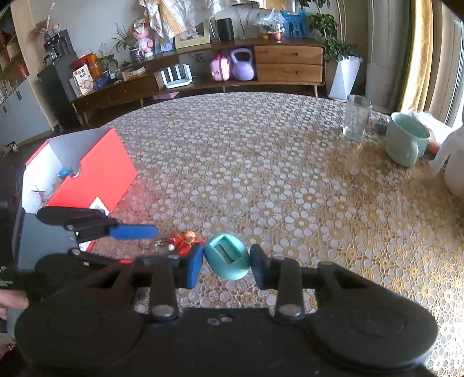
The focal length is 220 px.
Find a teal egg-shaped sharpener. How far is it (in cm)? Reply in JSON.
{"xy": [228, 257], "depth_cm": 14.0}
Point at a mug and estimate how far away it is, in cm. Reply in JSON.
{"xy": [406, 142], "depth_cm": 25.4}
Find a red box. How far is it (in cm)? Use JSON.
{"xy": [87, 180], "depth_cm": 26.6}
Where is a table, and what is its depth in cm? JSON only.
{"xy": [290, 188], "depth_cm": 30.5}
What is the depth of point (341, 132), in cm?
38.3
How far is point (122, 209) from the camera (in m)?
0.33
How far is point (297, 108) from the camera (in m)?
0.46
